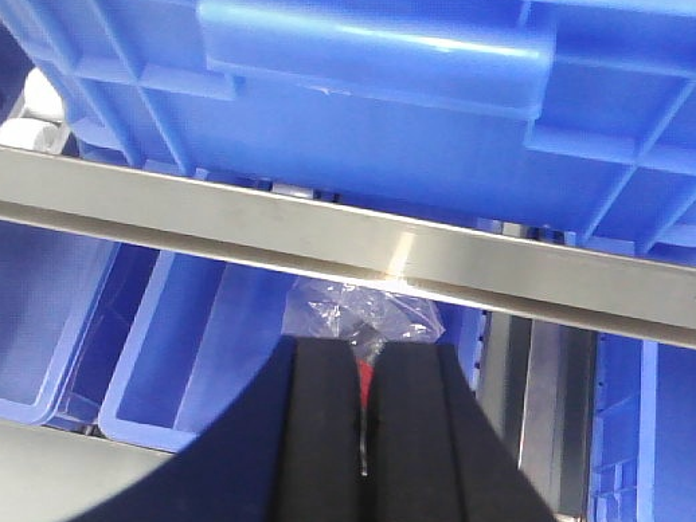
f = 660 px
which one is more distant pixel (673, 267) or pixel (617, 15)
Pixel (673, 267) is deeper.

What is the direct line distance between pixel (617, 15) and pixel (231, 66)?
Estimated: 12.1 cm.

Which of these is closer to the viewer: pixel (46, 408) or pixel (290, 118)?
Pixel (290, 118) is the nearer one.

